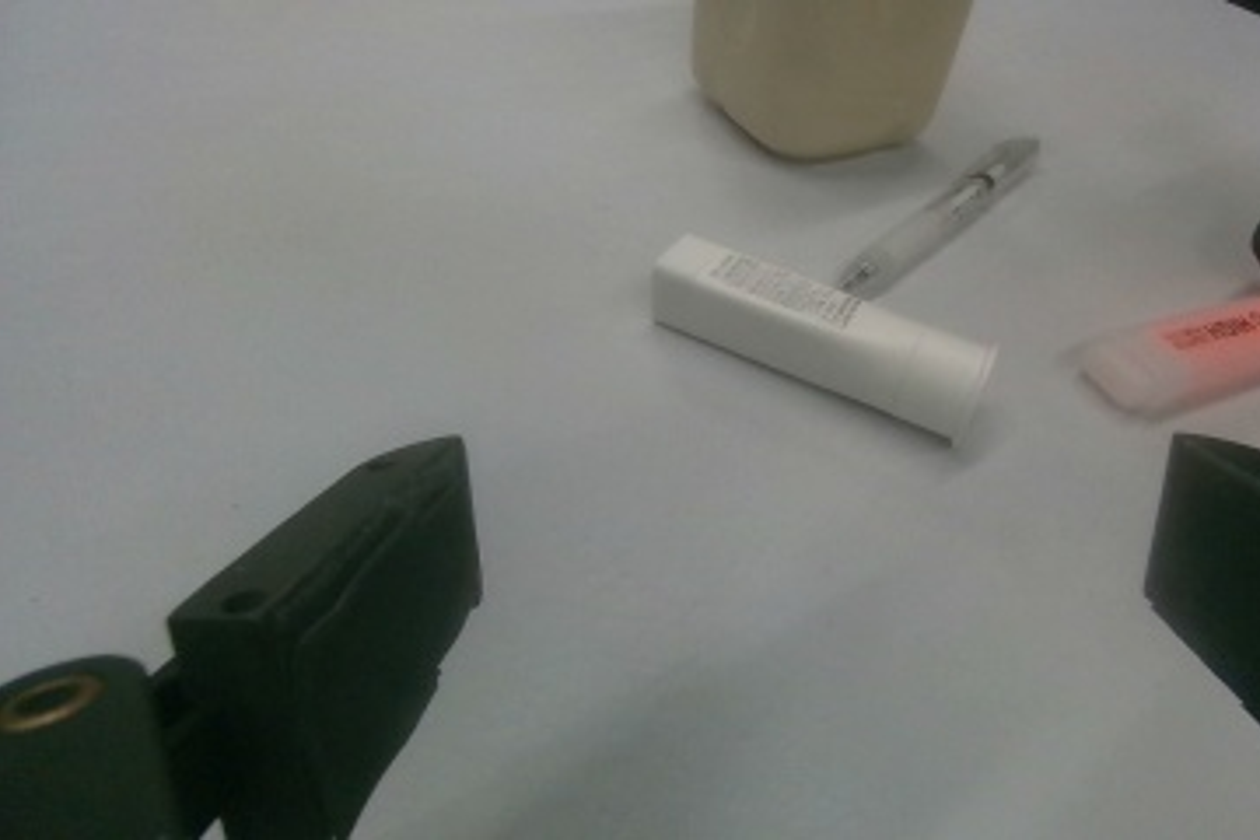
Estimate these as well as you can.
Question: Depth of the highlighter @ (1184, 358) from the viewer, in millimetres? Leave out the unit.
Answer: 214

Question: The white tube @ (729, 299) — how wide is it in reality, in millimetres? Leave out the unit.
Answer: 24

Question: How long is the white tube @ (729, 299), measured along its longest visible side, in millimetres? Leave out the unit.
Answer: 86

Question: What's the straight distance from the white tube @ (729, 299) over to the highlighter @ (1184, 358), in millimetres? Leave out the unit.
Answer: 131

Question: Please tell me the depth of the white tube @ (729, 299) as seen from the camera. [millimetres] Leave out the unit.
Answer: 193

